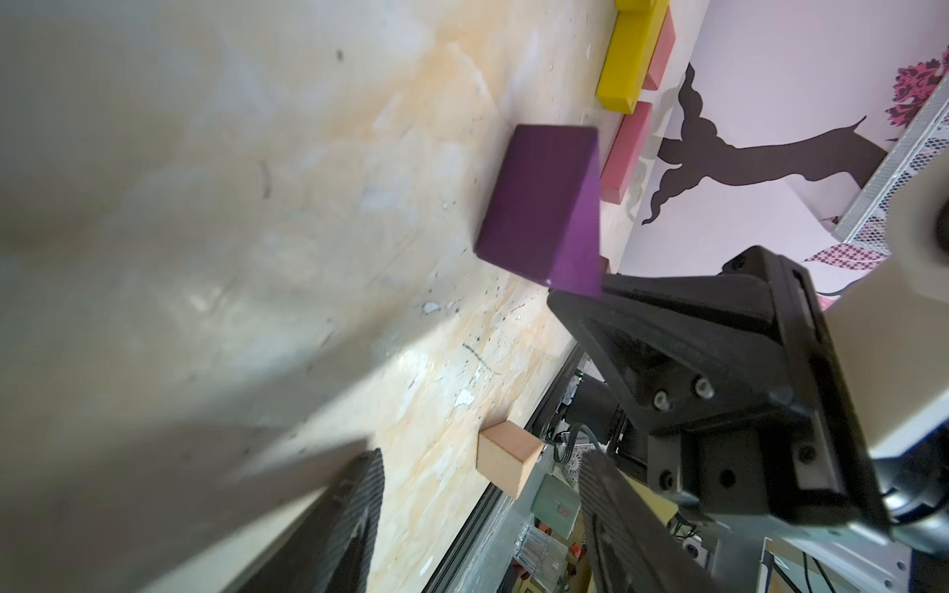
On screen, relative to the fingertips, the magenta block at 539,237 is higher.
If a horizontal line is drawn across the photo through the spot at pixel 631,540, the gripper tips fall above it.
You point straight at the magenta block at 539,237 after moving 1.7 cm right and 5.7 cm up.
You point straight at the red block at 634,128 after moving 10.8 cm right and 7.4 cm up.
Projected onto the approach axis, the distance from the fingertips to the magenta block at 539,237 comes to 2.8 cm.
